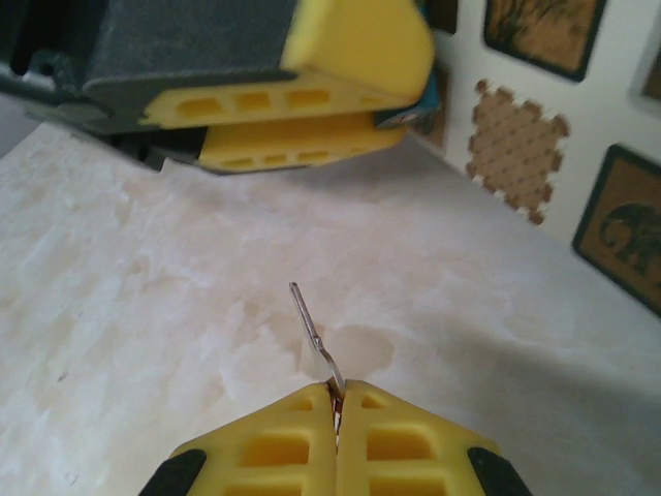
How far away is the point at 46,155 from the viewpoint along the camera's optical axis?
41.2 cm

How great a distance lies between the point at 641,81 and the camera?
0.068 meters

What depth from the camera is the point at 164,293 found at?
0.215m

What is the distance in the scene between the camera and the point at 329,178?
21.5 centimetres

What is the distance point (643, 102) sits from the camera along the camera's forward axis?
6.9cm

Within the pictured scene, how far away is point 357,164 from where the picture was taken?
0.213m

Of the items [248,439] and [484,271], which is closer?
[248,439]

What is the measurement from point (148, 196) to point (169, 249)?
0.218 feet

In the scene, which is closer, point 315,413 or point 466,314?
point 315,413

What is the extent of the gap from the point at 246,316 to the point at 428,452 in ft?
0.421

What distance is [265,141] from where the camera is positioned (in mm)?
120

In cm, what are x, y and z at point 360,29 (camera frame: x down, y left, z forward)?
(-4.3, -0.6, 7.8)

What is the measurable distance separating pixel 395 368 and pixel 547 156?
0.277 ft

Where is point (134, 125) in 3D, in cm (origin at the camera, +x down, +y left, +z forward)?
(-2.9, 4.4, 9.2)

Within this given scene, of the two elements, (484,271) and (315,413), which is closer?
(315,413)

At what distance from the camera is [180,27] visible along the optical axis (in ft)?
0.230

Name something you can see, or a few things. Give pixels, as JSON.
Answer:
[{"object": "key", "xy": [309, 326]}]

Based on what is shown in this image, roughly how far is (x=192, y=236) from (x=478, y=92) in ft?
0.580
